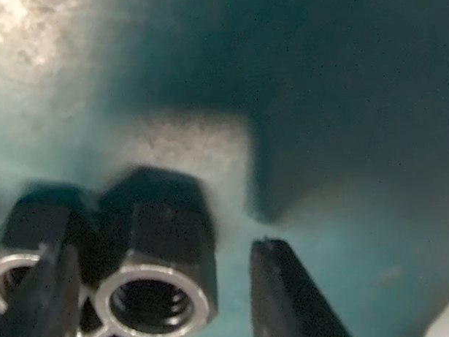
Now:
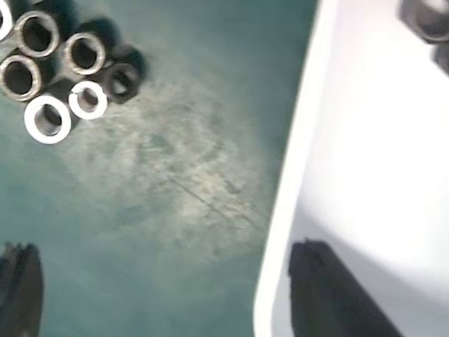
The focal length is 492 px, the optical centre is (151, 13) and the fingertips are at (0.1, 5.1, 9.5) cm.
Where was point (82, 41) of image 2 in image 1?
[22, 268]
